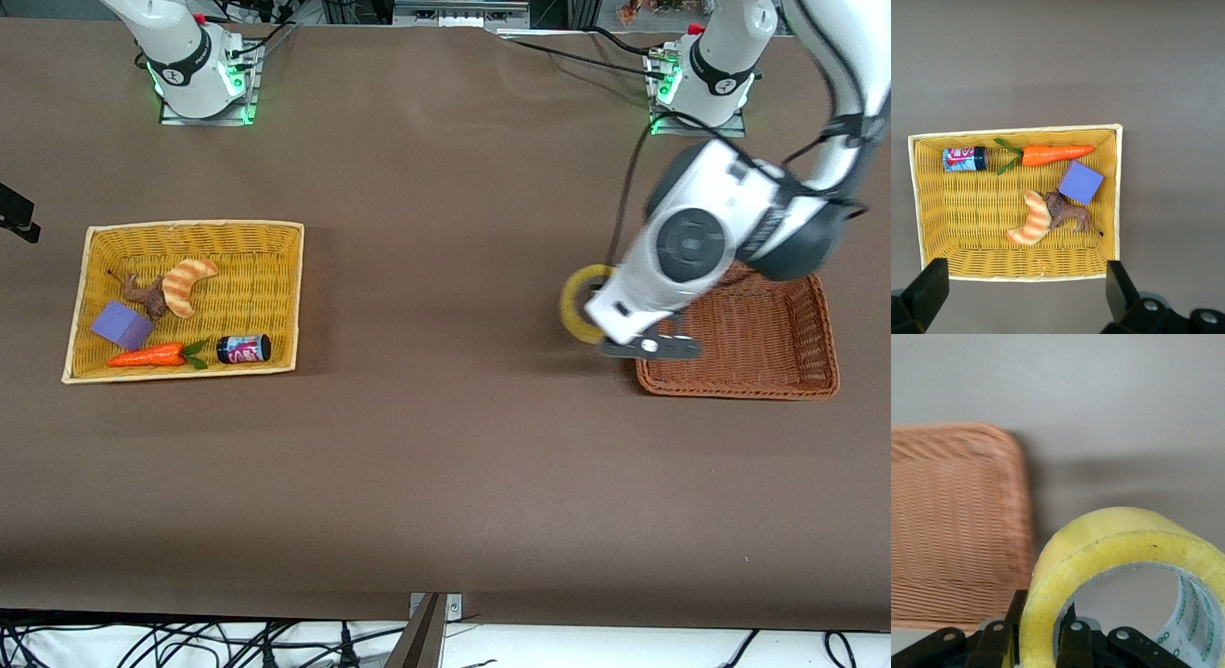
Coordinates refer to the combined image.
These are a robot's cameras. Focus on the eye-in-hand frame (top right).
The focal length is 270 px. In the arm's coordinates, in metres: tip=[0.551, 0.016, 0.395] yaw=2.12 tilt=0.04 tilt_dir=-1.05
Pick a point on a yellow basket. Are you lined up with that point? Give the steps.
Yellow basket: pixel (917, 209)
Going straight down, the gripper lands at: (1049, 175)
Offset right in the image: about -0.251 m
Offset up in the image: about -0.055 m
Image right, in the arm's axes = (cos(yaw), sin(yaw)) = (cos(2.12), sin(2.12)) = (-0.522, 0.853)
Image up, in the arm's axes = (-sin(yaw), cos(yaw)) = (-0.853, -0.522)
Move = offset right * image right + offset up * image up = -0.251 * (-0.522, 0.853) + (-0.055) * (-0.853, -0.522) = (0.178, -0.185) m
New position = tip + move = (0.551, 0.016) + (0.178, -0.185) = (0.729, -0.169) m
Distance to move = sqrt(0.178^2 + (-0.185)^2) = 0.257 m
Lined up (within 0.02 m)? 0.257 >= 0.02, so no
